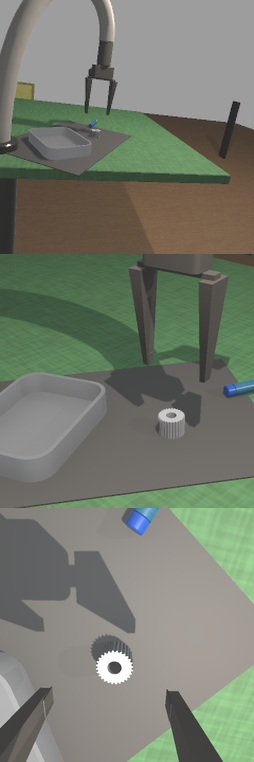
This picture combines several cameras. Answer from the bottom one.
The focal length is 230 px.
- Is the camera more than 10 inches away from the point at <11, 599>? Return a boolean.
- False
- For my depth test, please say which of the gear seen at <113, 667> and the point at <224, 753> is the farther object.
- The point at <224, 753>
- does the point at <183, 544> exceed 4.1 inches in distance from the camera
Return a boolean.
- True
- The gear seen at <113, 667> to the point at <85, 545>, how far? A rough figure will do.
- 4 inches
